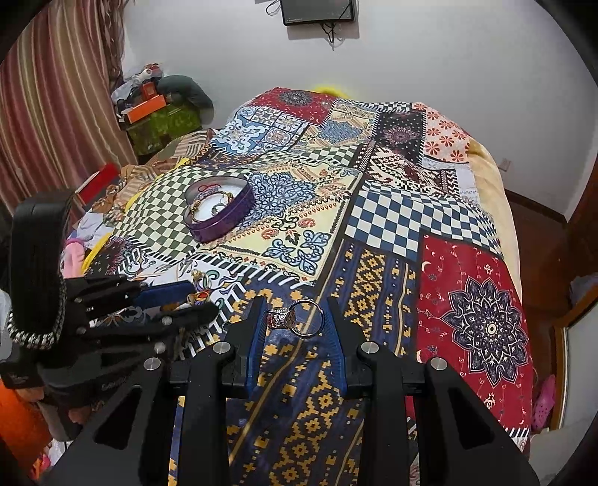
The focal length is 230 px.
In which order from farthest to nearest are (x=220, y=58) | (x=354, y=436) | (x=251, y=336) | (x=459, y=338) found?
(x=220, y=58) → (x=459, y=338) → (x=354, y=436) → (x=251, y=336)

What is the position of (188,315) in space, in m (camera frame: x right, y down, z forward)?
(-0.075, 0.049, 0.151)

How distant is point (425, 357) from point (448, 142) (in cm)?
55.3

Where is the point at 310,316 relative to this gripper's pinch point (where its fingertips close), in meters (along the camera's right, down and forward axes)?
(0.013, 0.015, 0.036)

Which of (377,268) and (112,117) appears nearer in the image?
(377,268)

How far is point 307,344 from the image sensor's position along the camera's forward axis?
151mm

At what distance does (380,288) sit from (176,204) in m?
0.325

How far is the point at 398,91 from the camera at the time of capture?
1.003 metres

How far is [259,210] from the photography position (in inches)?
12.23

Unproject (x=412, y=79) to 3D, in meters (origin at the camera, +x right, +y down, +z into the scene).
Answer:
(0.677, -0.942, 0.905)

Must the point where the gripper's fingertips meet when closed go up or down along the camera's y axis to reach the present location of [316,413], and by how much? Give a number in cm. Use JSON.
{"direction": "down", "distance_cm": 6.1}

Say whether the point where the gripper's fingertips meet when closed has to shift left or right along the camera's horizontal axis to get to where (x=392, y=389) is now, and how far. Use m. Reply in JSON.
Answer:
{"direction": "right", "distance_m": 0.030}

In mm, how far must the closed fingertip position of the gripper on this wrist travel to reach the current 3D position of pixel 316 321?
42

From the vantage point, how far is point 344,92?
1140 millimetres

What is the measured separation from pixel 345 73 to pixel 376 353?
1.454m

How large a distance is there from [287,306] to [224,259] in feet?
0.277

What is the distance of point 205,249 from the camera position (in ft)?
0.796

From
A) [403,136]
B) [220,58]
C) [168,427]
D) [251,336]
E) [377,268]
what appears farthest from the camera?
[220,58]

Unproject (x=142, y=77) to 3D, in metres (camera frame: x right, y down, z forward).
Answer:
(-1.075, -1.228, 1.058)

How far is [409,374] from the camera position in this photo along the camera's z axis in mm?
63

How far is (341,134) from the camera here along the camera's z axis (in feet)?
1.818

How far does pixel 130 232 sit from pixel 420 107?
2.586ft

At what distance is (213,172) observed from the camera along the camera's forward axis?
0.393m

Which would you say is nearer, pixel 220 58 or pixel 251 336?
pixel 251 336

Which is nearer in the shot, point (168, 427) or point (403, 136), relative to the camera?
point (168, 427)

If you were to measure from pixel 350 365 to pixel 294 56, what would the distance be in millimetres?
1534

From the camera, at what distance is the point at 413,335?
0.154 metres
